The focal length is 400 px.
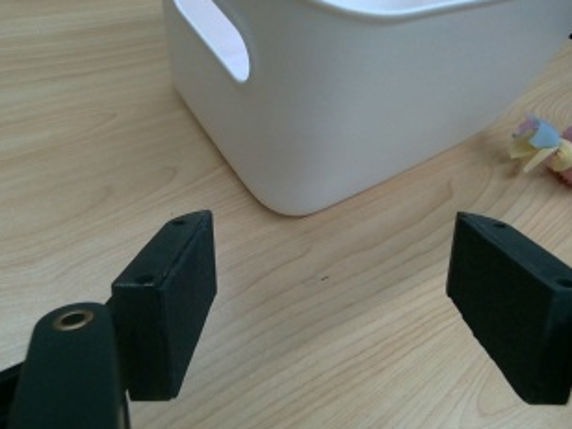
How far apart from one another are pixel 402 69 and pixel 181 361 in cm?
14.9

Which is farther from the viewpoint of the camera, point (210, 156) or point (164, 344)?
point (210, 156)

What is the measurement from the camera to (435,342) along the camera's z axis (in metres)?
0.236

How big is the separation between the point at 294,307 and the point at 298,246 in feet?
0.135

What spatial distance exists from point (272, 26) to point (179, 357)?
13.1 cm

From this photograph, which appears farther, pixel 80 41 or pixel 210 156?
pixel 80 41

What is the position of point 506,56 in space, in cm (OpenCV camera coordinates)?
(12.6, -9.1, 22.8)

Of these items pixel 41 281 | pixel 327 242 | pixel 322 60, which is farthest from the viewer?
pixel 327 242

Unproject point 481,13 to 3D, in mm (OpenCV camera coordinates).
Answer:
(84, -86, 171)

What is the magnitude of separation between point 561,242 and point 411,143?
149mm

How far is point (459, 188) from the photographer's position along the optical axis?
0.309 m

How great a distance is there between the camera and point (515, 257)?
0.253 feet

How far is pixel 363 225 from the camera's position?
27.4cm

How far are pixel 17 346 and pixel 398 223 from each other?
0.232 metres

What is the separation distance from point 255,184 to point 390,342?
4.84 inches

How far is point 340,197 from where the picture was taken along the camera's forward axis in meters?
0.263

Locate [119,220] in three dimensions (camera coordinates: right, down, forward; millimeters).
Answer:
(-99, 3, 243)

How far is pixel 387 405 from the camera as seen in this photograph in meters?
0.211

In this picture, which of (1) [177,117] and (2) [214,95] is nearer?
(2) [214,95]

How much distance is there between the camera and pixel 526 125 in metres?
0.301

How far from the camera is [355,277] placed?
251mm

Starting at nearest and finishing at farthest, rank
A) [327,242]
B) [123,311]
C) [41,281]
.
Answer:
[123,311], [41,281], [327,242]

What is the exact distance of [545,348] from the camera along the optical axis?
0.069 metres
